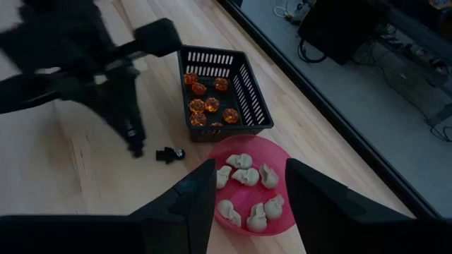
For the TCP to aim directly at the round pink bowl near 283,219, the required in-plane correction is 52 mm right and 131 mm down.
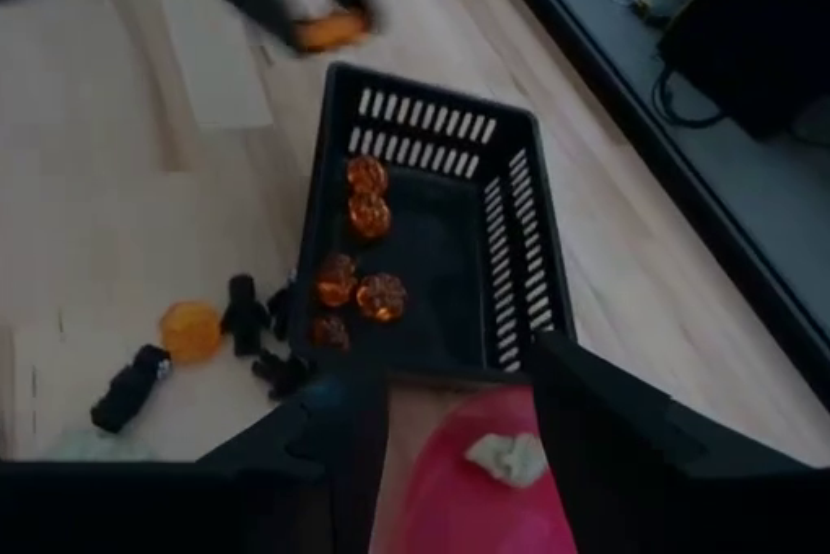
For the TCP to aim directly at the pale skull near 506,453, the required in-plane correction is 29 mm right and 90 mm down.
